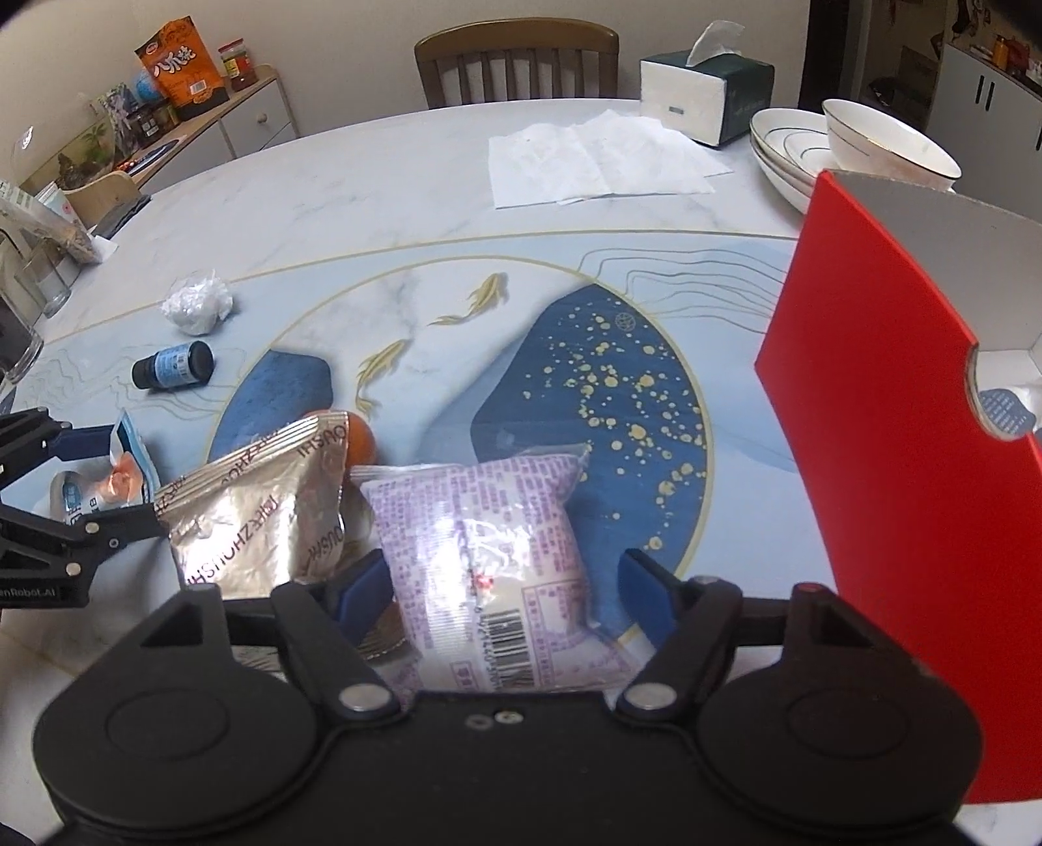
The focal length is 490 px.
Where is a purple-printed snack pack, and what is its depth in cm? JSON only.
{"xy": [479, 545], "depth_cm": 12.9}
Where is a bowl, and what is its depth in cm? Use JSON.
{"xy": [866, 139], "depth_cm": 19.7}
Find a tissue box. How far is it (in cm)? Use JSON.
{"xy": [710, 101], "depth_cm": 31.7}
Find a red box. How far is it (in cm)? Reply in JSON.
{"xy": [910, 289], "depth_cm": 9.9}
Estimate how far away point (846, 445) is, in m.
0.15
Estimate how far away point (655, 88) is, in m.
0.34
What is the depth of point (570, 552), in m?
0.13
